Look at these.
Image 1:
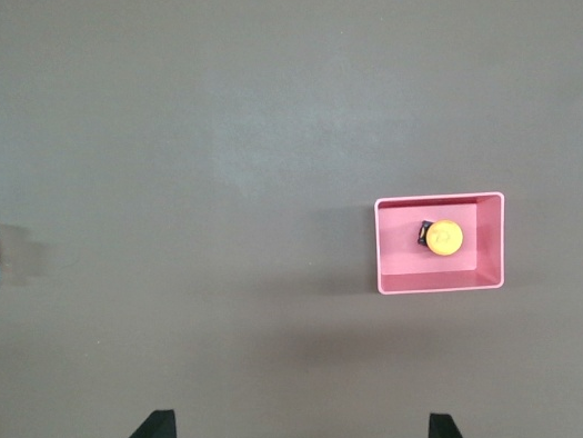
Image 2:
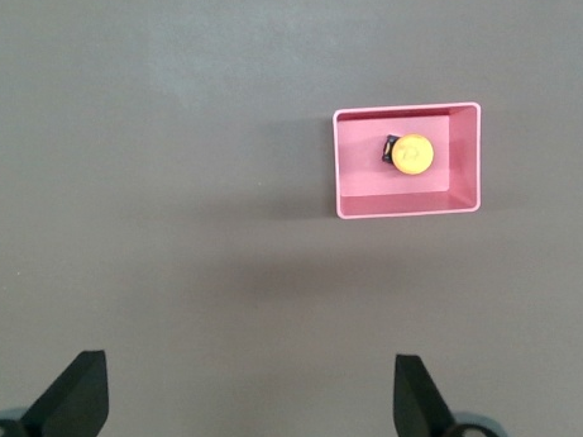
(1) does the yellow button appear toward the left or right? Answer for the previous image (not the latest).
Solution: Right.
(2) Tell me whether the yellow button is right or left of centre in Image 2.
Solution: Right.
